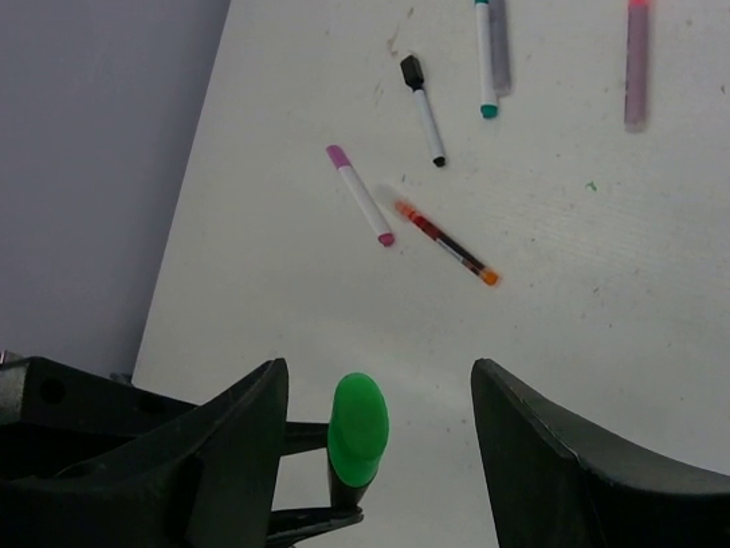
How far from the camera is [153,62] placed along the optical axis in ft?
2.174

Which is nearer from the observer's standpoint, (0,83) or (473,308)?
(473,308)

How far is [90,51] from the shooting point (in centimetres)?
61.2

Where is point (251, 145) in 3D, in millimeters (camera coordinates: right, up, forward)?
(-127, 144, 602)

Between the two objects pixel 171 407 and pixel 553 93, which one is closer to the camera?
pixel 171 407

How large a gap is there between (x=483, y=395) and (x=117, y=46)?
0.663 meters

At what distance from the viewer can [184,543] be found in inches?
2.82

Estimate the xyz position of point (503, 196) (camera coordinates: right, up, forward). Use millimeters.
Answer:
(102, 57, 386)

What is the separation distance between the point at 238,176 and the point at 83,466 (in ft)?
1.832

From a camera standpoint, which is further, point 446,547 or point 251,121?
point 251,121

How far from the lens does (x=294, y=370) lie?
512 millimetres

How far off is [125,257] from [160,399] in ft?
1.886

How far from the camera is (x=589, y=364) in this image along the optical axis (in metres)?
0.331

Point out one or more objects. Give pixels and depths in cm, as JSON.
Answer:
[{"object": "green cap", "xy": [357, 425], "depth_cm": 14.9}]

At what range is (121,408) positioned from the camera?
0.580ft

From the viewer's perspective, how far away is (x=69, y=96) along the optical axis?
609 millimetres

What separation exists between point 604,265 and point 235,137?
1.472 feet

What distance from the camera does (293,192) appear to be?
0.543 meters
